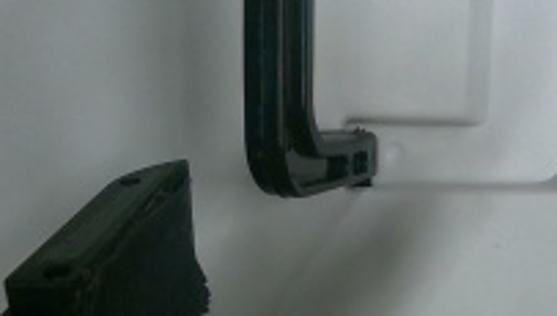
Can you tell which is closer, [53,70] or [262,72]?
[262,72]

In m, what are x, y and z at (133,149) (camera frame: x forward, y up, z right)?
(0.134, 0.002, -0.031)

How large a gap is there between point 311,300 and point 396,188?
33 millimetres

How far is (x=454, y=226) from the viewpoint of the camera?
137mm

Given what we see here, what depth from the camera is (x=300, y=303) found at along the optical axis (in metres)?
0.138

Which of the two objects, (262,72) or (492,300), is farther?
(492,300)

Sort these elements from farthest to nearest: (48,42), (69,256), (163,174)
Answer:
1. (48,42)
2. (163,174)
3. (69,256)

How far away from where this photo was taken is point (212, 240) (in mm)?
136

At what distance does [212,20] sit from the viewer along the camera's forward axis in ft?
0.436

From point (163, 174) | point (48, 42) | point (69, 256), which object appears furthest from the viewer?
point (48, 42)

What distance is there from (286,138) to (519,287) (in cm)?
8.1

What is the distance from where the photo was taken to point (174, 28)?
13.3 cm

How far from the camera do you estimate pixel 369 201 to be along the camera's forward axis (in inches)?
5.36

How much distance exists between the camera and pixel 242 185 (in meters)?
0.135

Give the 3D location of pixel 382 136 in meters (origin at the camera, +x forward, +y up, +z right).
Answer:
(0.137, 0.005, 0.025)

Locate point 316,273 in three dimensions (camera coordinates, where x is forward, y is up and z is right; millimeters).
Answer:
(137, -27, 9)

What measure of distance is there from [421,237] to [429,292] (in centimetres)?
1.3

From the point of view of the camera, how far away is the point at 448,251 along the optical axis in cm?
13.7

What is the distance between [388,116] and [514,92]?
0.103 ft

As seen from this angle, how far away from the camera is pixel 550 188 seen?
0.137 meters

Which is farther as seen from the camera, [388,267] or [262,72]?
[388,267]

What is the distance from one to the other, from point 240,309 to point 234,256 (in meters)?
0.012
